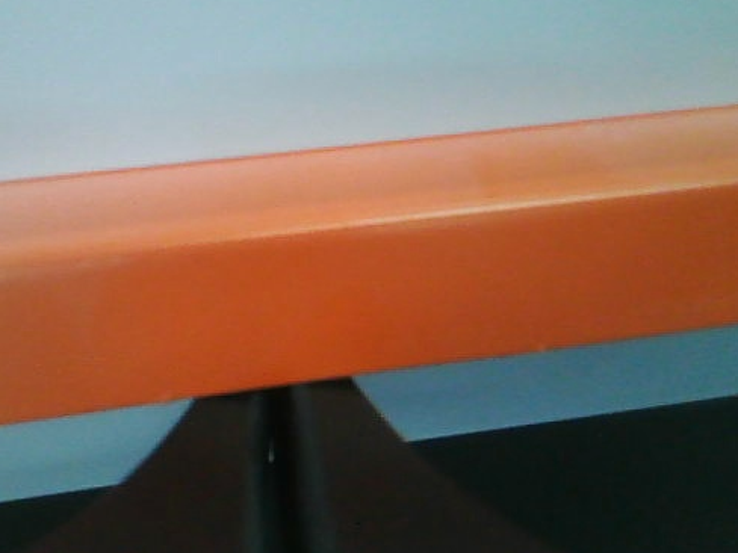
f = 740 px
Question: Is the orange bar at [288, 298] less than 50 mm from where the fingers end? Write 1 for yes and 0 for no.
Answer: 1

